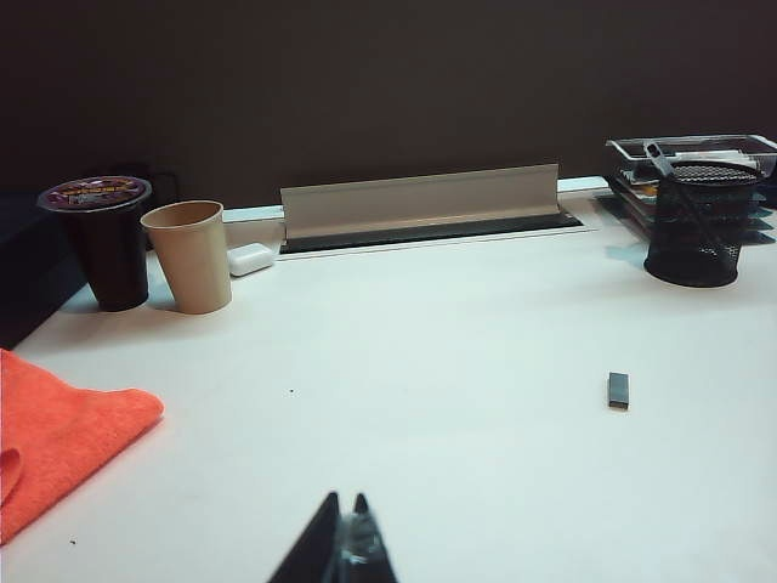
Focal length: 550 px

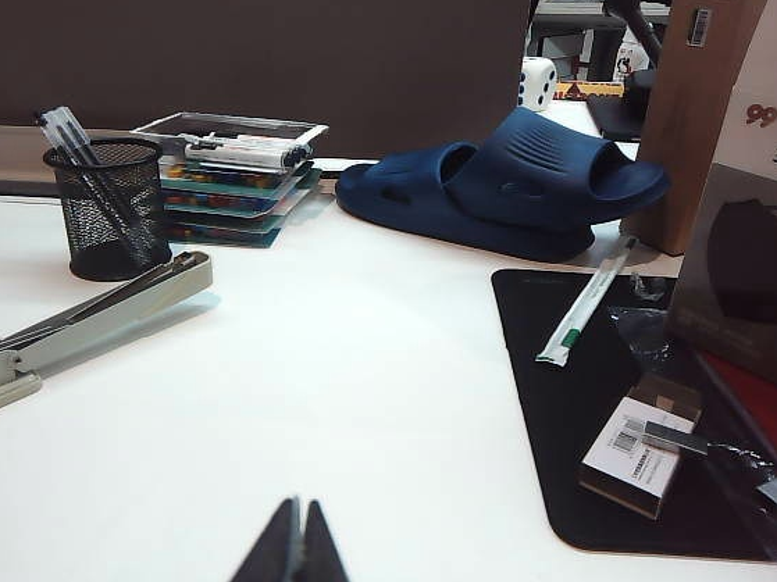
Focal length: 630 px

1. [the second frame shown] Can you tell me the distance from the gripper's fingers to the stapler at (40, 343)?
It's 13.8 inches.
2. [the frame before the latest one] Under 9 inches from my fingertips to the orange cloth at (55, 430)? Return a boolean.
False
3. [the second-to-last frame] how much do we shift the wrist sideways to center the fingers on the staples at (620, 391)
I'd say 6.3 inches to the right.
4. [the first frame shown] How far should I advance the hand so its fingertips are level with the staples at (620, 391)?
9.4 inches more.
